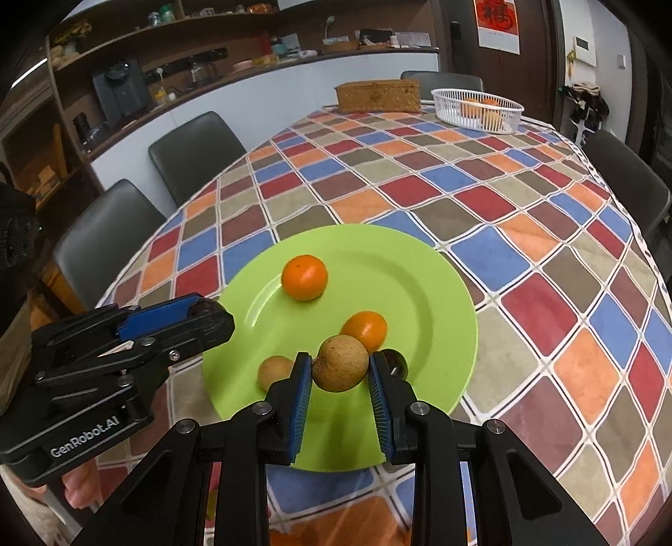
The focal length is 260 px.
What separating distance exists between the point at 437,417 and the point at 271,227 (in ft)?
0.983

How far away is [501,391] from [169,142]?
1120 millimetres

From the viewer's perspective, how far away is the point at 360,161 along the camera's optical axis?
40.5 cm

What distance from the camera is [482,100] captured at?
0.509 meters

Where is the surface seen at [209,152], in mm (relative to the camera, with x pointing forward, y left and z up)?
(825, 515, 543)

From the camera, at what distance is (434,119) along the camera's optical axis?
21.52 inches

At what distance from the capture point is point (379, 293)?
0.217 metres

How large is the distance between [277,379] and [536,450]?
190mm

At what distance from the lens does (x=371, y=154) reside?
1.379ft

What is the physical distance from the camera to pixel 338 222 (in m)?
0.297

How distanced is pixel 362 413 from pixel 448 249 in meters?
0.177

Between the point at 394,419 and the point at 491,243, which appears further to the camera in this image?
the point at 491,243

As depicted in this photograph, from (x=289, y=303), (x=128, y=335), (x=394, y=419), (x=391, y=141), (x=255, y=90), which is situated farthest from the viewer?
(x=255, y=90)

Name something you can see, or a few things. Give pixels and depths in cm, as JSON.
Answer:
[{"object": "tan round fruit", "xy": [341, 368], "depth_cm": 10.7}]

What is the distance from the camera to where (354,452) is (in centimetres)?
13.2

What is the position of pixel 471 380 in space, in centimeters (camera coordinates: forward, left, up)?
(16.1, -9.4, -6.5)

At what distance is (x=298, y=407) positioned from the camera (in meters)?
0.082

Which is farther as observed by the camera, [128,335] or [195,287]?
[195,287]
